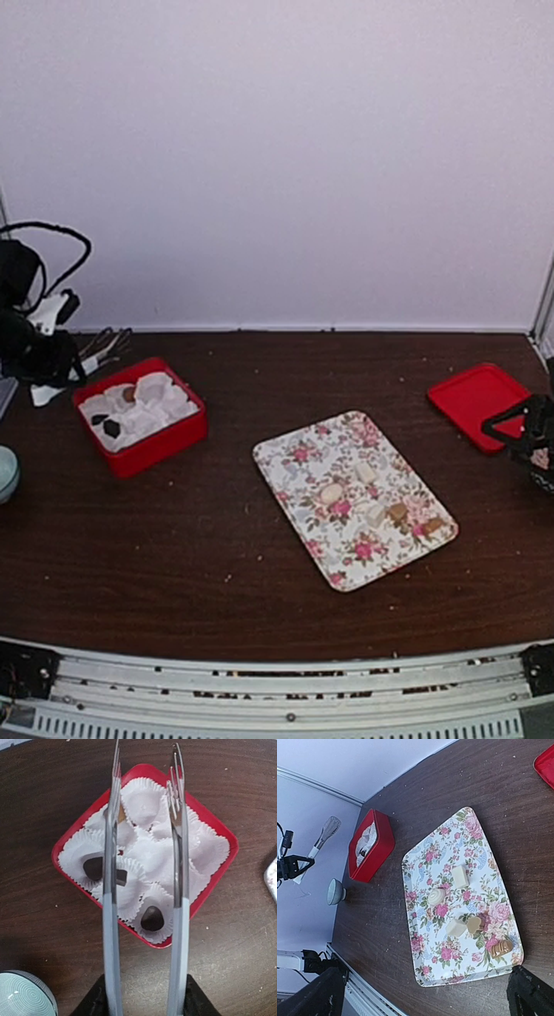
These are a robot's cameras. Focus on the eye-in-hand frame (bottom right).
The gap between the jaw tips and the floral tray @ [431, 854] is about 33.7 cm.
